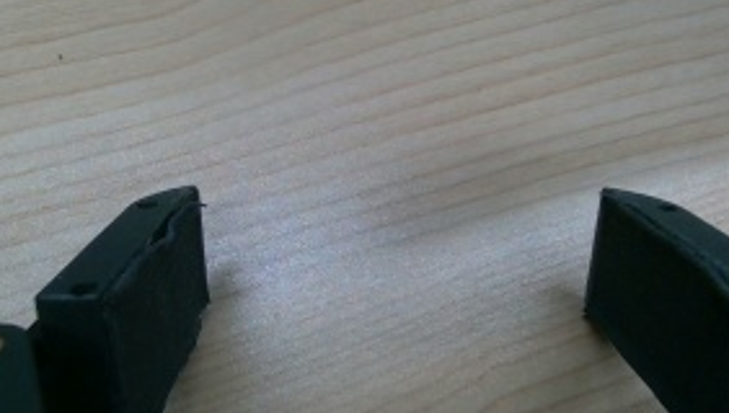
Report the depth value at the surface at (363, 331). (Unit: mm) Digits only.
103

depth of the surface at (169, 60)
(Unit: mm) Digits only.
132

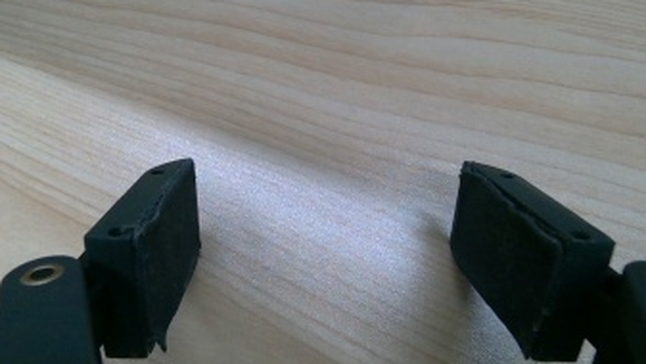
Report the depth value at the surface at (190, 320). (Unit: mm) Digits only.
97

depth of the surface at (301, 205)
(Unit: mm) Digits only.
112

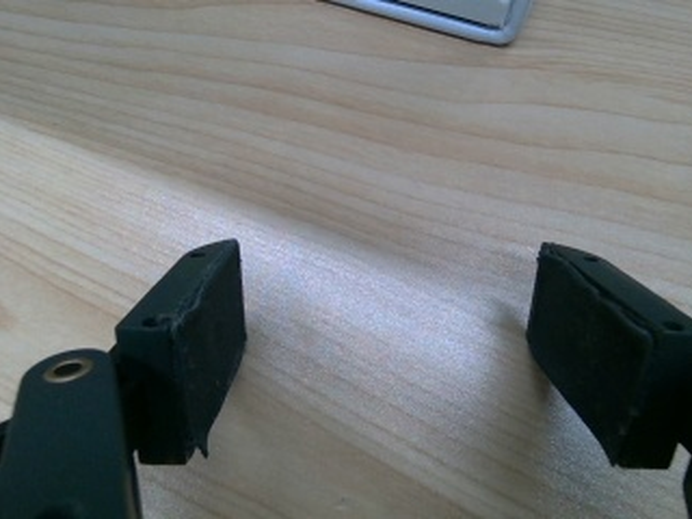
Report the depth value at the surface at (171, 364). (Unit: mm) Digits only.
64

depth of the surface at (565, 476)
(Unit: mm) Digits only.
93

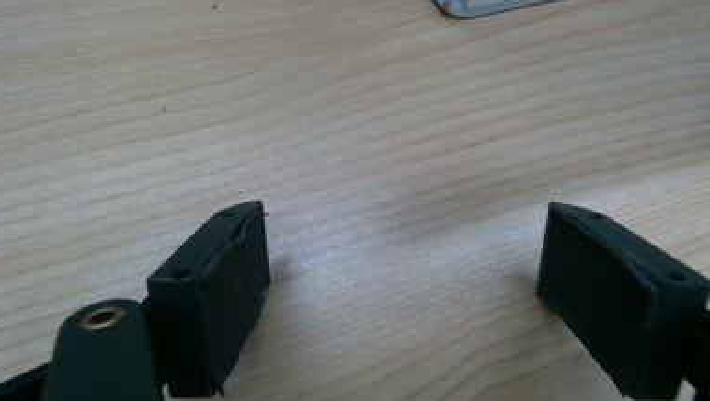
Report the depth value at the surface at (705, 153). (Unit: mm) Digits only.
124

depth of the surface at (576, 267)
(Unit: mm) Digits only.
79

